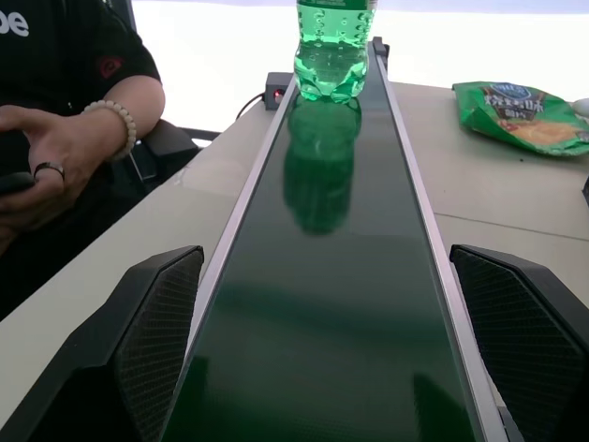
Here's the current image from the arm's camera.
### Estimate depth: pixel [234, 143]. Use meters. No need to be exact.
0.40 meters

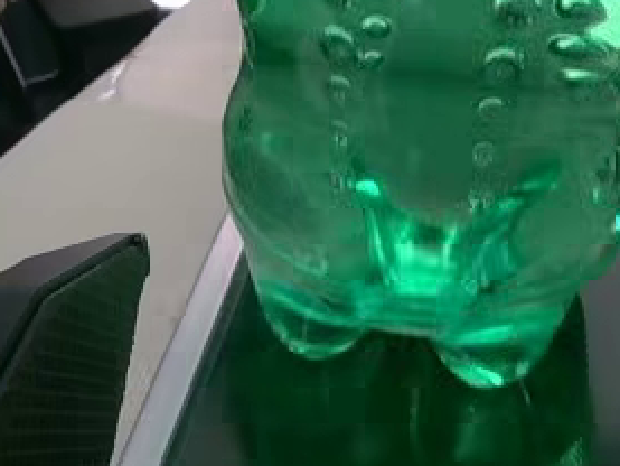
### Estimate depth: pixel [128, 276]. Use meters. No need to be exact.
0.10 meters

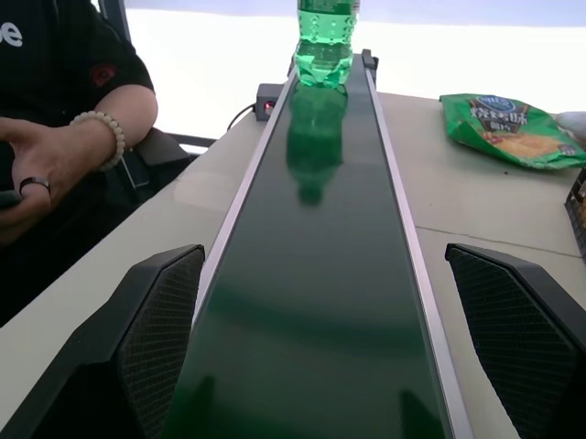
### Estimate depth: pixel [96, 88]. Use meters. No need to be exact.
0.62 meters

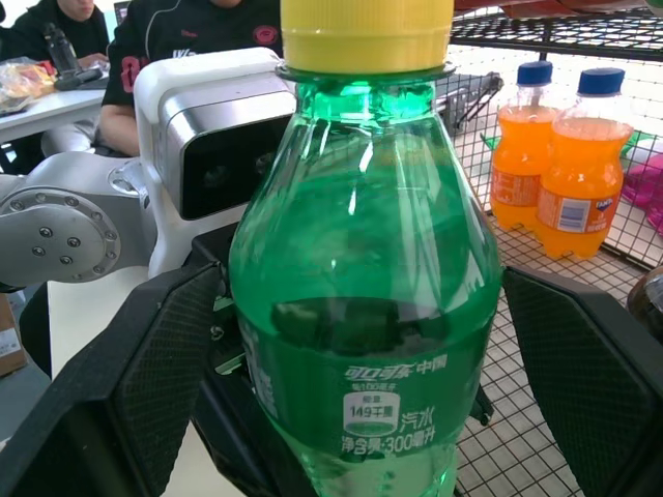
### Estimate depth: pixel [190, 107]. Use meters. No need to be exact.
0.11 meters

